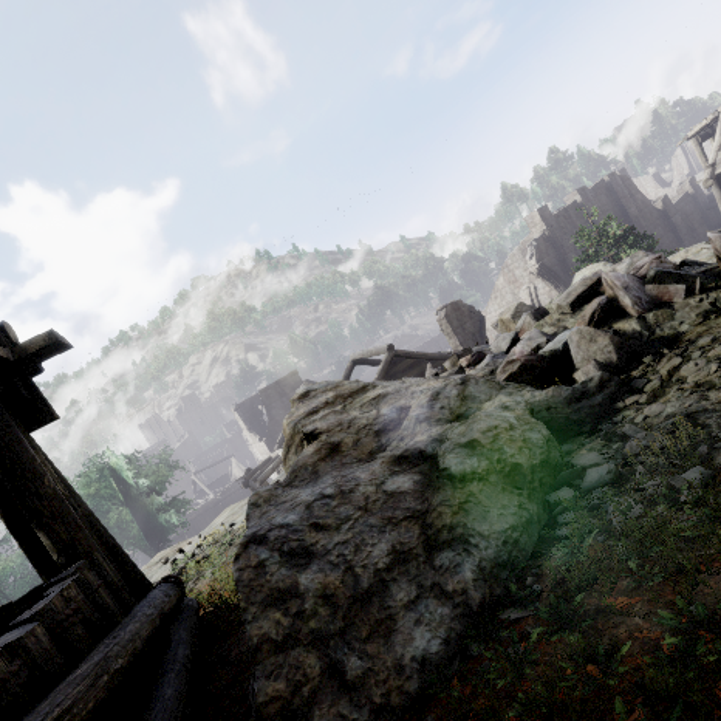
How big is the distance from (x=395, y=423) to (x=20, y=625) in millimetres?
2951

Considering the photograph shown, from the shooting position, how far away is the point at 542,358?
5257 millimetres

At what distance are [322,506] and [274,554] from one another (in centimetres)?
46

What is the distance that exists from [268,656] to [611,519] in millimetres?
1882

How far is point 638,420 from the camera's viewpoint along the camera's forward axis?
3693 millimetres

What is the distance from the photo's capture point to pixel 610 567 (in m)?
2.36

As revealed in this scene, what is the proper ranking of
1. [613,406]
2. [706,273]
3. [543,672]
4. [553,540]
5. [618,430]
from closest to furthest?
[543,672] < [553,540] < [618,430] < [613,406] < [706,273]

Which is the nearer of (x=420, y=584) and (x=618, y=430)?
(x=420, y=584)

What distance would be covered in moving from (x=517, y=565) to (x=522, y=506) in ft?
1.34

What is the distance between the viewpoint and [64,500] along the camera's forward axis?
3882 millimetres

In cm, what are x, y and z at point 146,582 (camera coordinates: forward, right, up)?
(432, -195, -203)

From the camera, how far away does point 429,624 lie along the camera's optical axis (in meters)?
2.42

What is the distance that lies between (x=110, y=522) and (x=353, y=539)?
34877mm

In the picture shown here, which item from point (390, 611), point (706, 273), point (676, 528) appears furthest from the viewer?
point (706, 273)

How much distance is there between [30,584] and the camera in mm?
30076

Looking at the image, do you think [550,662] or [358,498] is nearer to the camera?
[550,662]

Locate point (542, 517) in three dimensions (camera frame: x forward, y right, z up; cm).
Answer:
(307, 112, -98)

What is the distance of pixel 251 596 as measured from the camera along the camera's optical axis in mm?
2574

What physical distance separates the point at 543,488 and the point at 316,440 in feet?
6.32

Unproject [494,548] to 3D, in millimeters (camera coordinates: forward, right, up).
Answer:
(2756, 743, -1061)

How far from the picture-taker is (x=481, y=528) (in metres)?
2.85

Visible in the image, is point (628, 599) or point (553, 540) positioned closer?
point (628, 599)

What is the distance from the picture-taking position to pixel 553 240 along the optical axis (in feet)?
123
